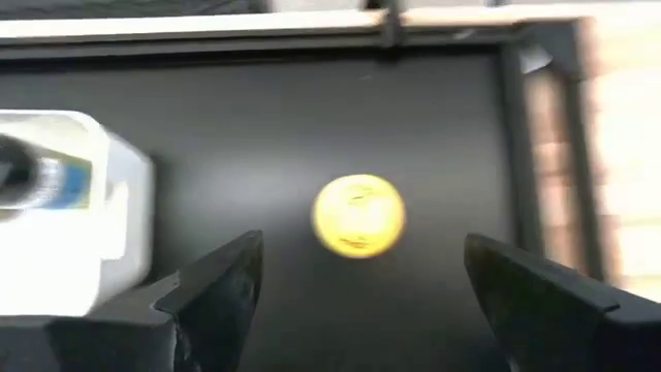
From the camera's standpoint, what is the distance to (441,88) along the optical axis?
12.98 inches

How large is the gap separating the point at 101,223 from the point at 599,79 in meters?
0.448

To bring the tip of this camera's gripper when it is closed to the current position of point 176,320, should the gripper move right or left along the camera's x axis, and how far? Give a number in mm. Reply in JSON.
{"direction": "left", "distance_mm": 38}

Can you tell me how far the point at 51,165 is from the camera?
0.725ft

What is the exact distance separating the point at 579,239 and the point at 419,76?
21.6cm

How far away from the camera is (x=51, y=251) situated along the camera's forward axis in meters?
0.285

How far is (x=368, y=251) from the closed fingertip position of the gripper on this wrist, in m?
0.091

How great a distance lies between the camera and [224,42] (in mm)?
304

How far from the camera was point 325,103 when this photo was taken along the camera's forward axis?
32.0 centimetres

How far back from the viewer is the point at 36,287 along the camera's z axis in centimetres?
28.1

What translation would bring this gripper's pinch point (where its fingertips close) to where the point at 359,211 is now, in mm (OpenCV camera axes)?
(5, -5, 88)

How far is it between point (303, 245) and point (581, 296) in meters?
0.255

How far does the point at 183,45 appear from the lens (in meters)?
0.303

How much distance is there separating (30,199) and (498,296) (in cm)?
27.1

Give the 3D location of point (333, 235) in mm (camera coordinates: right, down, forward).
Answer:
(-1, 28, 199)

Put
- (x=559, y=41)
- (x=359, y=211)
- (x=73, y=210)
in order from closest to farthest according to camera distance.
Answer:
(x=359, y=211)
(x=73, y=210)
(x=559, y=41)

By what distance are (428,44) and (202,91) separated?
220 mm

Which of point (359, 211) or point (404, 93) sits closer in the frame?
point (359, 211)

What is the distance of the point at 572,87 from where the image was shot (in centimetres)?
31.9

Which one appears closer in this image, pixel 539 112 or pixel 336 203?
pixel 336 203

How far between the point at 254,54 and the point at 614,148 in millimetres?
359

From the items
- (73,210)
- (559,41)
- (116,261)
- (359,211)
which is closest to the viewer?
(359,211)

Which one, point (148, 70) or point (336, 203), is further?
point (148, 70)

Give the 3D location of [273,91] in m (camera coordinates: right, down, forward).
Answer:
(-0.058, -0.092, 0.319)

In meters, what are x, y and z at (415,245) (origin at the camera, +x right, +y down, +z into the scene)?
(0.076, 0.053, 0.312)

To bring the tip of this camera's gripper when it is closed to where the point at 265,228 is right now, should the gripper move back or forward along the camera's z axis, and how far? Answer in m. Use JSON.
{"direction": "forward", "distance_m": 0.195}

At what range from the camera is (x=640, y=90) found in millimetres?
338
